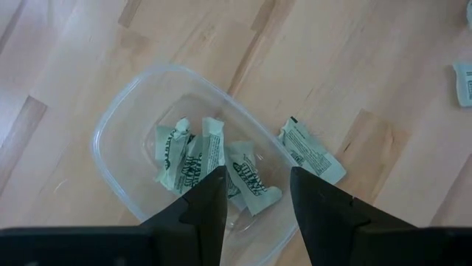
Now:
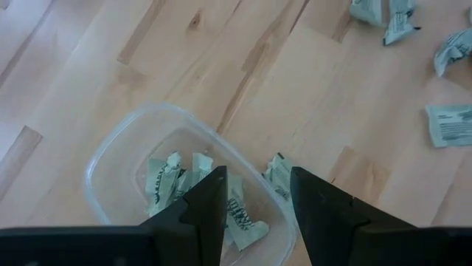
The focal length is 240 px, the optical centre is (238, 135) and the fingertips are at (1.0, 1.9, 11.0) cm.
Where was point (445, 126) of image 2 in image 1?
out of view
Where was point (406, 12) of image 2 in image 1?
out of view
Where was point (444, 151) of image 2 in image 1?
[470, 111]
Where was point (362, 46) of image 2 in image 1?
out of view
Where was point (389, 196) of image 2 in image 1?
[407, 159]
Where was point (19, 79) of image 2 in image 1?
[17, 48]
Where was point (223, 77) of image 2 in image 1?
[232, 36]
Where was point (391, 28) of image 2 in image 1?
out of view
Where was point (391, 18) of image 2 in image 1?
out of view
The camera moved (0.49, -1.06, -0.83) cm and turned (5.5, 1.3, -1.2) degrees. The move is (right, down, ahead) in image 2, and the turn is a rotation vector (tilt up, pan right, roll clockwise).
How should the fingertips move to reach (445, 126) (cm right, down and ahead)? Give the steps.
In image 1: out of view, so can't triangulate
Depth by eye ≈ 19.2 cm
Right of the camera ≈ 16.9 cm
Down from the camera ≈ -0.7 cm
Offset = (right, down, depth) - fingertips = (16.9, -0.7, 19.2) - (1.0, 1.9, 11.0) = (15.9, -2.6, 8.2) cm
Between the fingers? no
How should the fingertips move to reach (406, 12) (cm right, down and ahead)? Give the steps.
In image 1: out of view, so can't triangulate
Depth by eye ≈ 20.1 cm
Right of the camera ≈ 14.4 cm
Down from the camera ≈ -10.5 cm
Offset = (right, down, depth) - fingertips = (14.4, -10.5, 20.1) - (1.0, 1.9, 11.0) = (13.4, -12.4, 9.1) cm
Between the fingers? no
